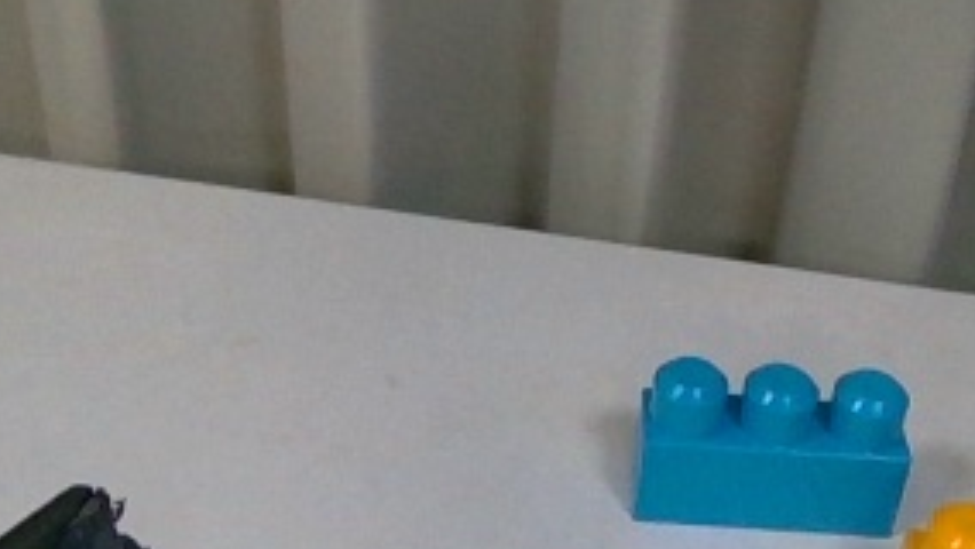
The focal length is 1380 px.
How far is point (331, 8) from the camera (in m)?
0.670
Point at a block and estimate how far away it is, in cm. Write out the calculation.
Location: (767, 454)
Opposite edges: (640, 437), (911, 454)
Size in pixels = √((911 − 640)² + (454 − 437)²) = 272 px
True size ≈ 9.7 cm
Depth = focal length × true size / size in pixels = 1380 × 9.7 / 272 = 49.2 cm
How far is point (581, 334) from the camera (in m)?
0.617
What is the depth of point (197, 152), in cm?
76.0
